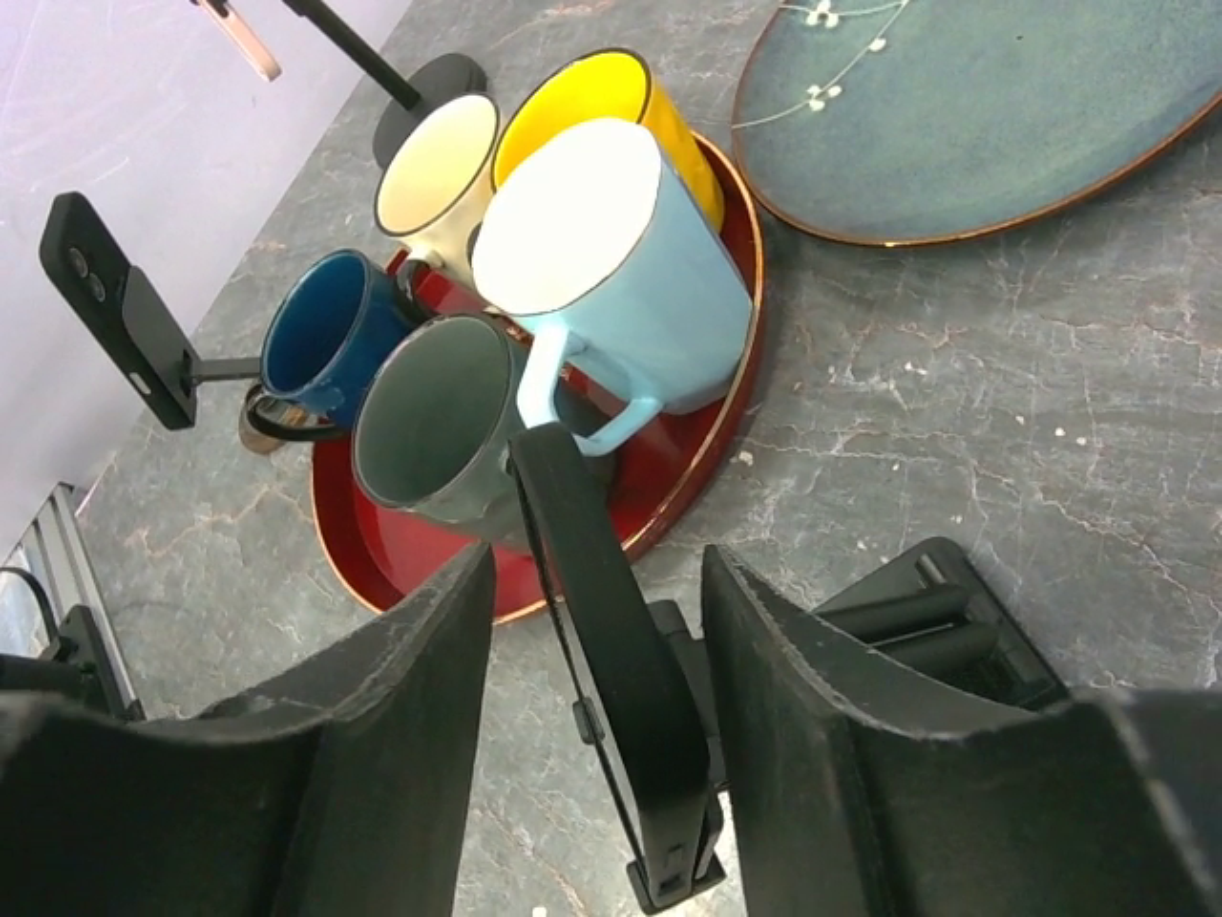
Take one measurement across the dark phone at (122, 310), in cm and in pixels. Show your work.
True span ≈ 15.0 cm
Edges: (50, 216), (196, 407)
Span in pixels = √((196 - 50)² + (407 - 216)²) = 240 px
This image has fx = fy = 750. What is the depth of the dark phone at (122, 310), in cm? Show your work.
Depth = focal length · true span / span in pixels = 750 · 15.0 / 240 = 46.9 cm
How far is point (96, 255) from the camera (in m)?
0.437
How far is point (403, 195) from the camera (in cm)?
40.4
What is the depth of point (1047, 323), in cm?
27.2
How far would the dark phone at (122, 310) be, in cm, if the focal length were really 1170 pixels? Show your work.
Depth = focal length · true span / span in pixels = 1170 · 15.0 / 240 = 73.1 cm
